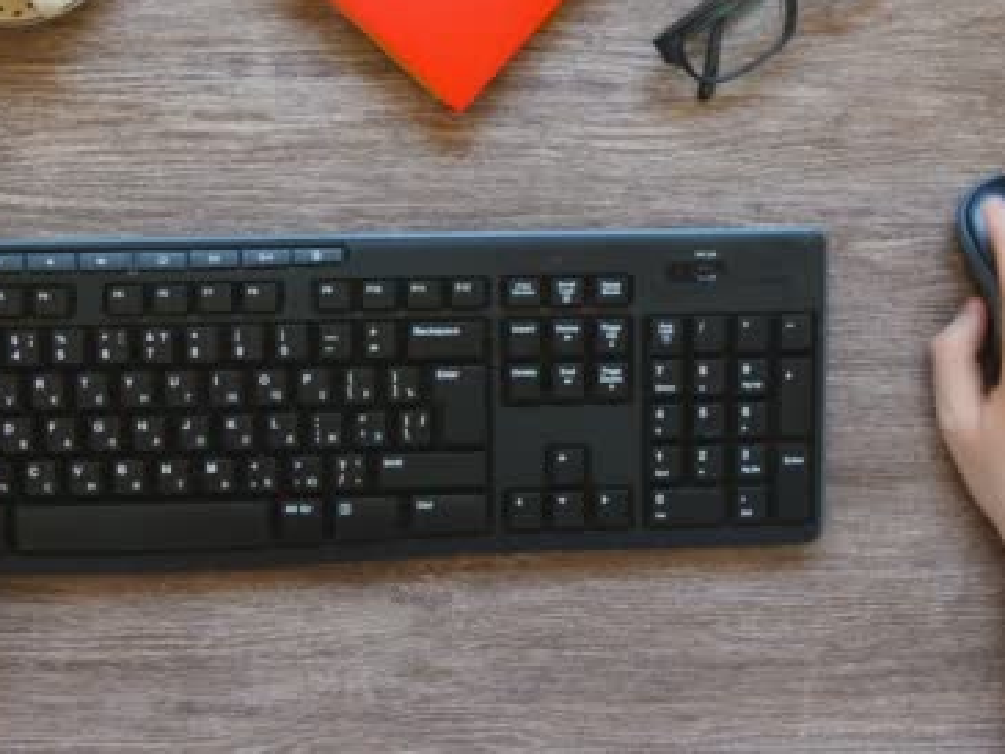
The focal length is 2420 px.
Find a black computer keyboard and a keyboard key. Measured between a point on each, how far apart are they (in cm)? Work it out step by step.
Black computer keyboard: at (348, 394), depth ≈ 105.1 cm
Keyboard key: at (141, 526), depth ≈ 105.2 cm
Offset in the image plane ≈ 10.6 cm
Depth offset = 105.2 − 105.1 = 0.1 cm
Total distance = √(offset in the image plane² + depth offset²) = √(10.6² + 0.1²) = 10.6 cm
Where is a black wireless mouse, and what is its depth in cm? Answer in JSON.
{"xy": [987, 257], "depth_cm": 106.8}
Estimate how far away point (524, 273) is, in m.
1.050
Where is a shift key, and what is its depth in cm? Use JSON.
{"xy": [430, 471], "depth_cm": 105.7}
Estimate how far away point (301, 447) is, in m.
1.054
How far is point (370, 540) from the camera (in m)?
1.057
